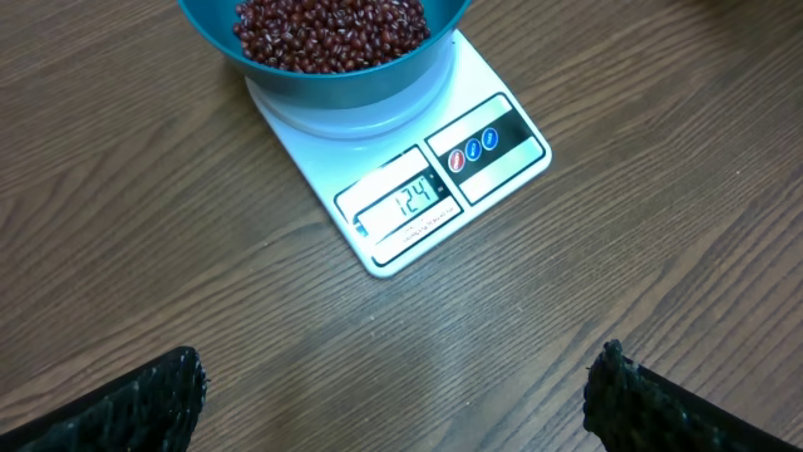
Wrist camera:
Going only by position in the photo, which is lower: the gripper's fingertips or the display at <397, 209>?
In the photo, the gripper's fingertips appear lower than the display at <397, 209>.
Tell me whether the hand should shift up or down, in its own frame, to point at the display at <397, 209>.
Move the gripper down.
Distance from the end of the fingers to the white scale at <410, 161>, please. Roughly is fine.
It's 19 cm.
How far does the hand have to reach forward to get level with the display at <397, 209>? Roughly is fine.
Around 17 cm forward.
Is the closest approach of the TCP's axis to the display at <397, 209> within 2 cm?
no
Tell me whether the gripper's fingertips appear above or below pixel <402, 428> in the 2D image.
The gripper's fingertips appear above pixel <402, 428> in the 2D image.
